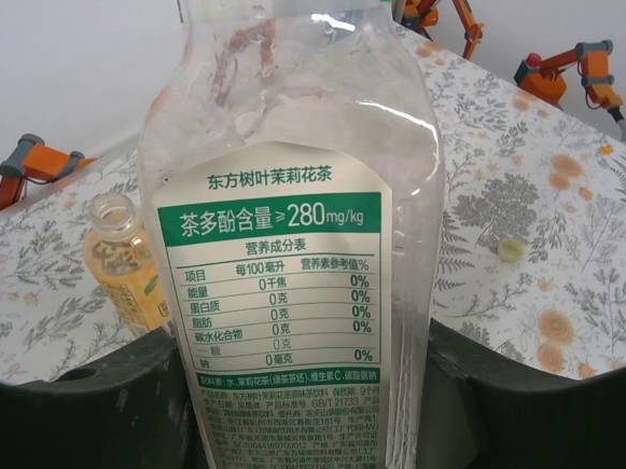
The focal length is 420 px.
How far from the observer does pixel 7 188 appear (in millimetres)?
527

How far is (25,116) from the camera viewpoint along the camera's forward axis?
49.5 cm

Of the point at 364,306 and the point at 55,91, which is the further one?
the point at 55,91

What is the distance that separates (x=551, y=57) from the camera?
0.753m

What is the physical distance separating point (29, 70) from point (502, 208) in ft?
1.992

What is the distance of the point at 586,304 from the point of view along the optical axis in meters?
0.502

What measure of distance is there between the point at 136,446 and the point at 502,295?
1.650ft

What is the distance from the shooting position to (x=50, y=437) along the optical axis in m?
0.046

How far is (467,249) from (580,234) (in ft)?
0.542

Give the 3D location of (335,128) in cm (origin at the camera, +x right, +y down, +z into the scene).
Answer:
(0.4, -1.8, 7.3)

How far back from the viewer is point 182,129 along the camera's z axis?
2.96 inches

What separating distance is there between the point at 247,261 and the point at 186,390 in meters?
0.035

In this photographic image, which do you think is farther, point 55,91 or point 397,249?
point 55,91

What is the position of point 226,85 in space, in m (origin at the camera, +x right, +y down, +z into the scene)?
(-0.015, -0.026, 0.074)

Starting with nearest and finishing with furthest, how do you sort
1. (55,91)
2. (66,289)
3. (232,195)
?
(232,195), (66,289), (55,91)

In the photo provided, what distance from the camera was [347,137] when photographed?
74 mm

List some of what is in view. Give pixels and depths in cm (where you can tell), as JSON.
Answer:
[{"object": "tall clear bottle", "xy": [289, 198]}, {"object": "amber-yellow bottle", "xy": [121, 257], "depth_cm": 28.6}]

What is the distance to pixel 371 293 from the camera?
79mm
